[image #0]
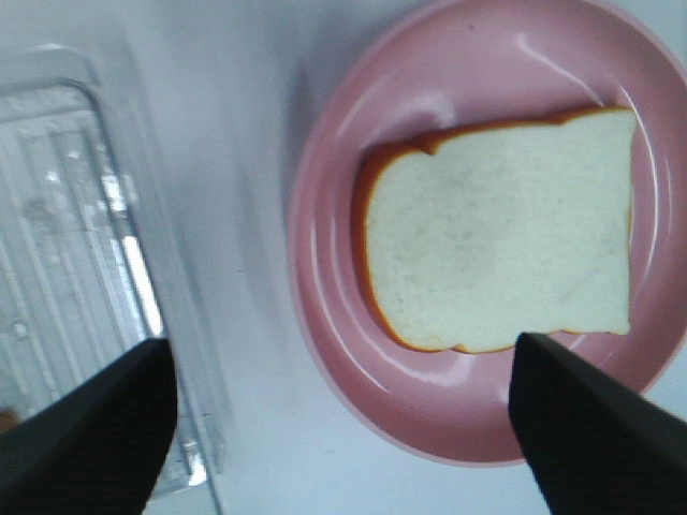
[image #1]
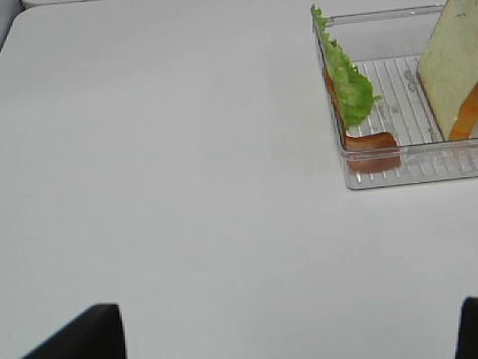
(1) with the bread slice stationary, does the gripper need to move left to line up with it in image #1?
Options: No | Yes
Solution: No
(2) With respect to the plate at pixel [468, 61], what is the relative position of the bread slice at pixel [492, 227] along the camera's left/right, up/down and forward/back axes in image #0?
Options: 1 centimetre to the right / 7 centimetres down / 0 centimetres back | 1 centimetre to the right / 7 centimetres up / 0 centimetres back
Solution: 1 centimetre to the right / 7 centimetres down / 0 centimetres back
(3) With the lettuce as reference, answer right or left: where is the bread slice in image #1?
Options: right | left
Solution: right
